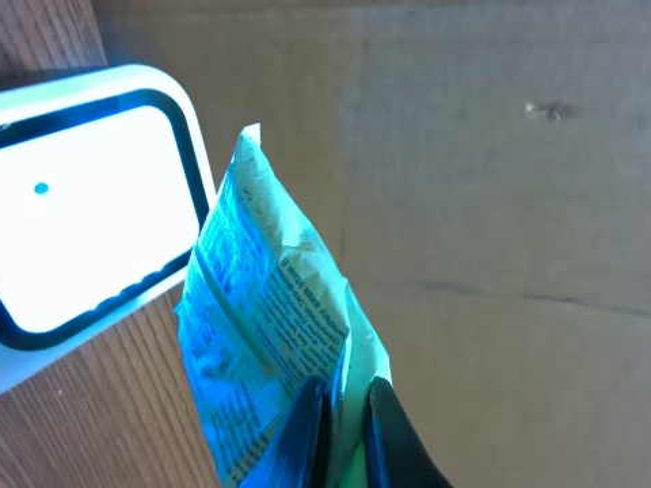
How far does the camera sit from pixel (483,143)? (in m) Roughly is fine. about 0.21 m
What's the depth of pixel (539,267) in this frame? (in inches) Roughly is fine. about 9 in
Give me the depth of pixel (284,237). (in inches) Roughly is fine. about 4 in
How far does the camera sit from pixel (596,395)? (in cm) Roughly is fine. about 25 cm
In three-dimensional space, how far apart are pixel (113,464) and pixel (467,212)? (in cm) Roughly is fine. about 26 cm
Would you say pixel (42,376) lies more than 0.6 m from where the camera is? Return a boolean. false
